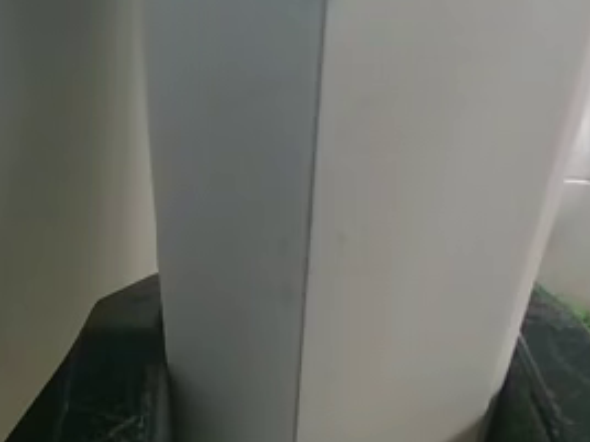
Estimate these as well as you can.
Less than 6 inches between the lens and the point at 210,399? Yes.
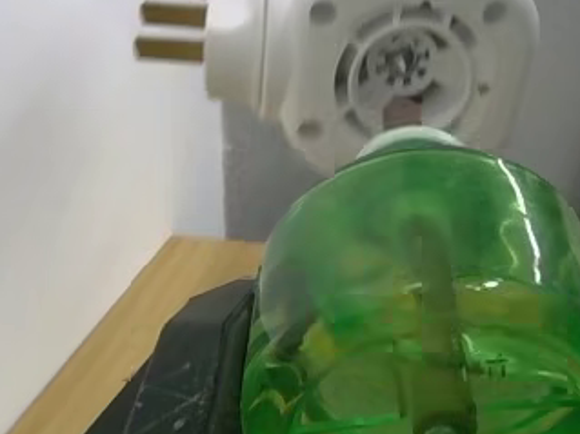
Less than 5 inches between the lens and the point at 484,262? Yes.
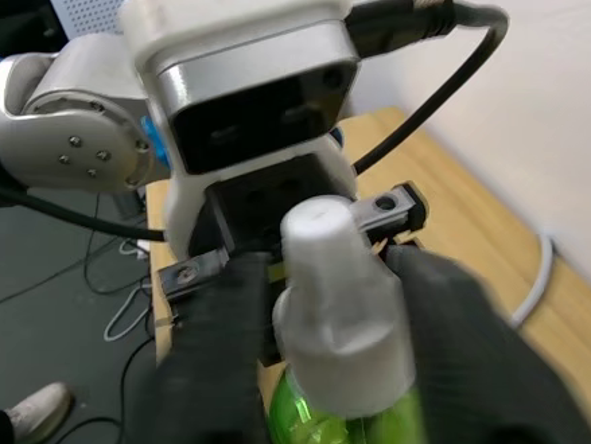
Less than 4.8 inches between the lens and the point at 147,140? No.
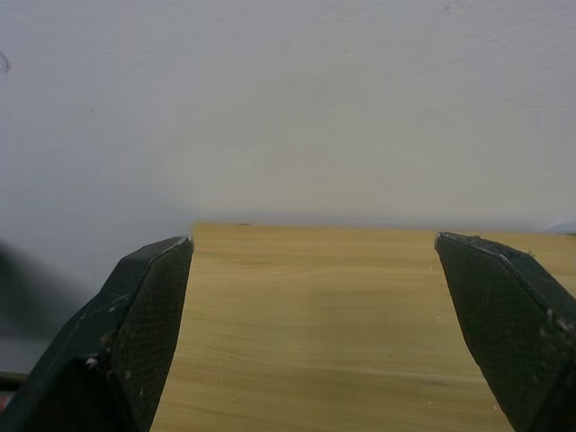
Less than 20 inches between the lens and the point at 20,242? Yes.
